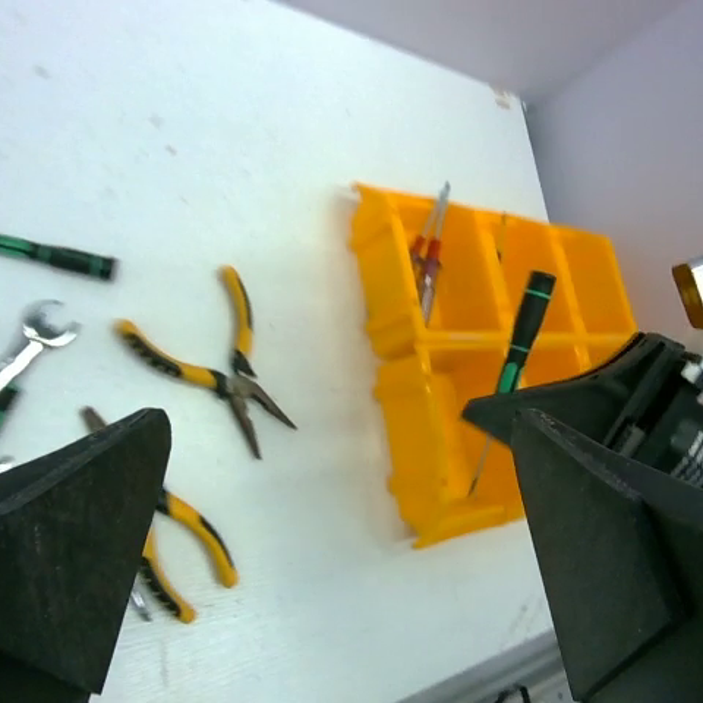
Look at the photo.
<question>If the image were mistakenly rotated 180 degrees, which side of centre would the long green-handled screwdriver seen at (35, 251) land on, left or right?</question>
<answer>Right</answer>
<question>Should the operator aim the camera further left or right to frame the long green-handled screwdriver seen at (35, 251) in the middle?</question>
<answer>Left</answer>
